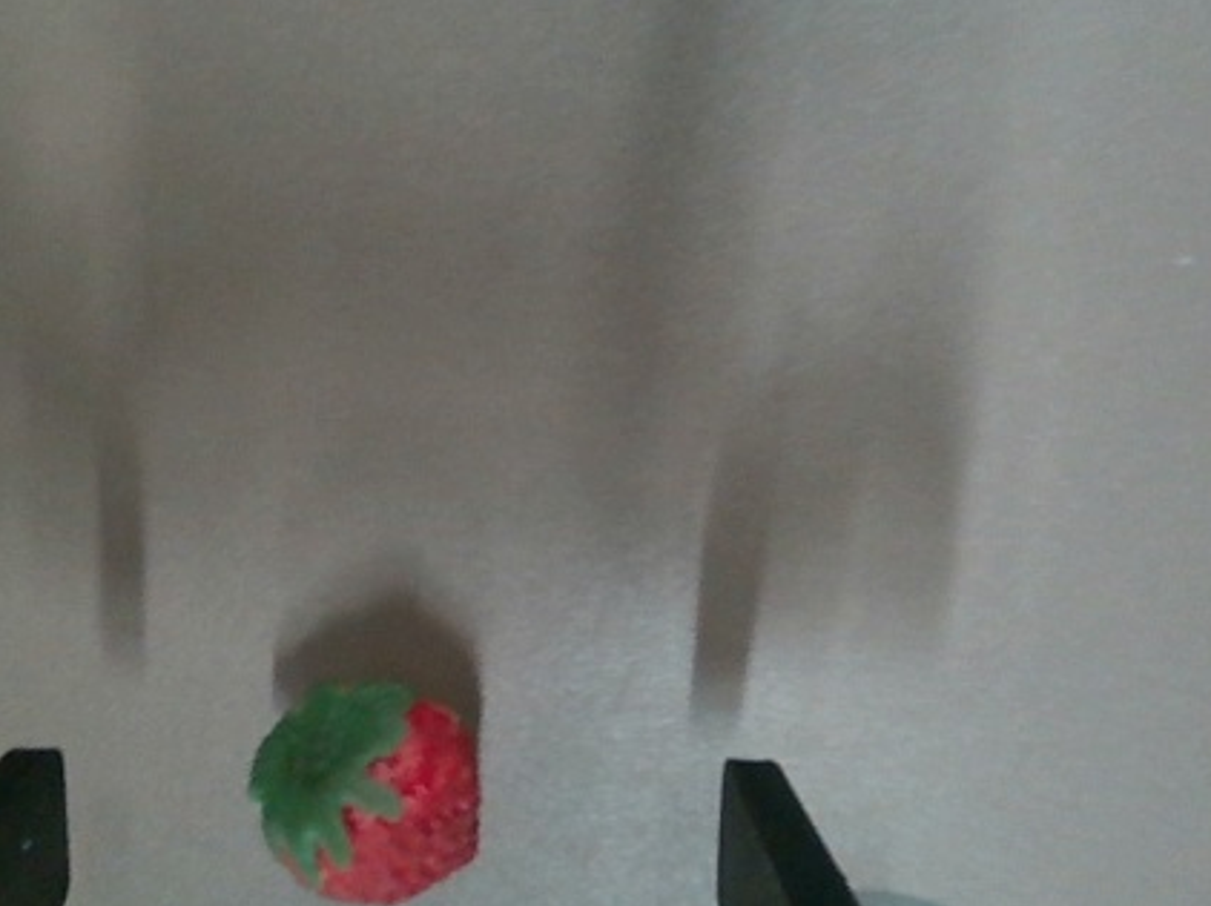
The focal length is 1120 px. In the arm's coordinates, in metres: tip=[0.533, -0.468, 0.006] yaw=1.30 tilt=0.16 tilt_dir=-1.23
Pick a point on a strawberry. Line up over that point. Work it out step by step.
Strawberry: at (365, 792)
Where the gripper would land: (395, 822)
Error right in the picture ≈ -0.001 m
Error up in the picture ≈ 0.012 m
Picture right, in the arm's axes = (cos(yaw), sin(yaw)) = (cos(1.30), sin(1.30)) = (0.267, 0.964)
Picture up, in the arm's axes = (-sin(yaw), cos(yaw)) = (-0.964, 0.267)
Move = error right × picture right + error up × picture up = -0.001 × (0.267, 0.964) + 0.012 × (-0.964, 0.267) = (-0.012, 0.002) m
Goal = tip + move = (0.533, -0.468) + (-0.012, 0.002) = (0.521, -0.466) m
Length of the move = √((-0.012)² + 0.002²) = 0.012 m
Lined up before moving (within 0.02 m)? 0.012 < 0.02, so yes
